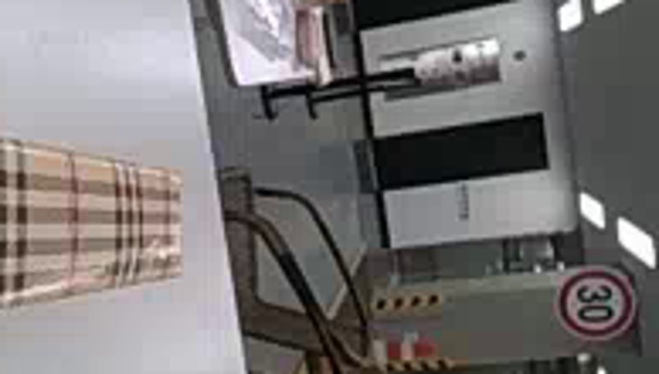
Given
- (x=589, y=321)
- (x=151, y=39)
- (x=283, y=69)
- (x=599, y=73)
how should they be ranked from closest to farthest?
1. (x=151, y=39)
2. (x=283, y=69)
3. (x=589, y=321)
4. (x=599, y=73)

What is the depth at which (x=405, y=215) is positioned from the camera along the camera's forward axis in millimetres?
10678

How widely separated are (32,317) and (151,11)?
0.274 m

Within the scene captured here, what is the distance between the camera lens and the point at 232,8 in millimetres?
1164

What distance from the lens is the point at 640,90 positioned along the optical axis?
6754mm

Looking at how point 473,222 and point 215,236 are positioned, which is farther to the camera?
point 473,222

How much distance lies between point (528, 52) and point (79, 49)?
33.583ft

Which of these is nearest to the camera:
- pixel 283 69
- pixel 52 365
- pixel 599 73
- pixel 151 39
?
pixel 52 365

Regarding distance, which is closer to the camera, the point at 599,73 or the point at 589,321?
the point at 589,321

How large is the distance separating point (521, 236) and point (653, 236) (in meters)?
3.680

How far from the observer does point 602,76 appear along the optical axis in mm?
8141

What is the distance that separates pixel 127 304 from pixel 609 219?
28.568 feet

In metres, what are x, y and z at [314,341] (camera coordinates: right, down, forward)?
(-0.045, 0.393, 1.872)

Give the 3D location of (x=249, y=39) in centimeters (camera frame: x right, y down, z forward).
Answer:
(-14.0, -25.1, 126.0)

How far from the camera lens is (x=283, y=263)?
166.1 cm

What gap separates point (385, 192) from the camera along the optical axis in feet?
35.058

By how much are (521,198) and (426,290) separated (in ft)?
8.952

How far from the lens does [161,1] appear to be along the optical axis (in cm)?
54.3

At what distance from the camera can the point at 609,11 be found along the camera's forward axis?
7493 millimetres

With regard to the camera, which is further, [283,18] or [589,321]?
[589,321]

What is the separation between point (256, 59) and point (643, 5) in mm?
5855

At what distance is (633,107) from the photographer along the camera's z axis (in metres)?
7.060

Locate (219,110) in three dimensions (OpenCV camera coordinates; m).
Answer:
(-0.599, -0.406, 3.908)
